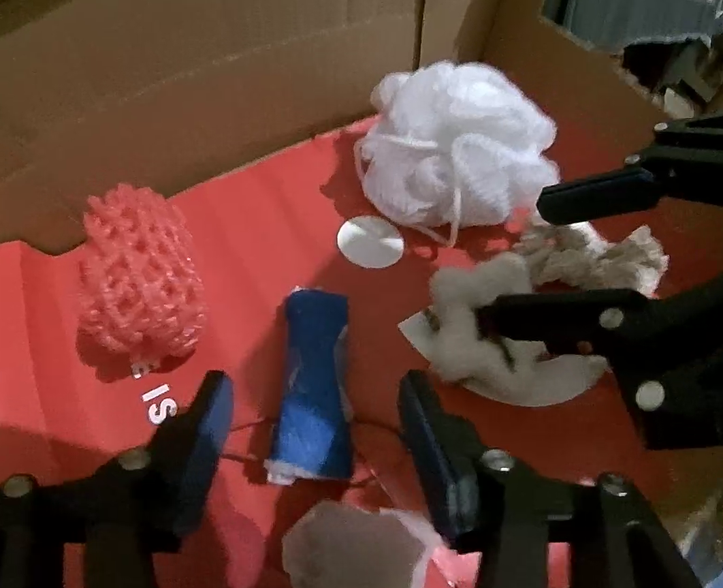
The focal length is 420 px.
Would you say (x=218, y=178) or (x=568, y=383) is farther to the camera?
(x=218, y=178)

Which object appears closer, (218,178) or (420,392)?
(420,392)

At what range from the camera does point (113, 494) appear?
62 mm

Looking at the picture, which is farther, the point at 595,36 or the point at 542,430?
the point at 595,36

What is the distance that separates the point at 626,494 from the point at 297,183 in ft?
0.644

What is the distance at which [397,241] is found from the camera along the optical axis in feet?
0.651

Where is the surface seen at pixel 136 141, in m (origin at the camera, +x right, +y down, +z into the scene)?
(-0.102, -0.070, 0.162)

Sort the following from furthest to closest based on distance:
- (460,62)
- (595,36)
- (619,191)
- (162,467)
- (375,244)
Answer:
1. (595,36)
2. (460,62)
3. (375,244)
4. (619,191)
5. (162,467)

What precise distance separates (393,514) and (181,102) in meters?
0.189

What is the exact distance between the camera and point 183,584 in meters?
0.112

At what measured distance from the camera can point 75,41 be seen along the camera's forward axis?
0.107m

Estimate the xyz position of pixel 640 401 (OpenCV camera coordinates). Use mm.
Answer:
(63, 24, 76)

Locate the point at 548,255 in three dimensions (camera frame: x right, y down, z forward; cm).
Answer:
(9.0, -1.8, 18.6)

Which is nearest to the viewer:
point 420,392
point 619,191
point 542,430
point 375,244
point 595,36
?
point 420,392

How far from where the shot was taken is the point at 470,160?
0.545 ft

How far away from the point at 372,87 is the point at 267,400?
0.584 ft

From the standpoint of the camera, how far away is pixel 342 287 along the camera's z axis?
18.4 centimetres

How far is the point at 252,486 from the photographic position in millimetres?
141

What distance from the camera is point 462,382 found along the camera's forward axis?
16.5cm

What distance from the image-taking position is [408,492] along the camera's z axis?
0.470 feet

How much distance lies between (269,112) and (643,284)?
0.668 feet

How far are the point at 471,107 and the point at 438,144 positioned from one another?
0.072ft

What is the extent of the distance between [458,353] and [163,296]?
109 millimetres
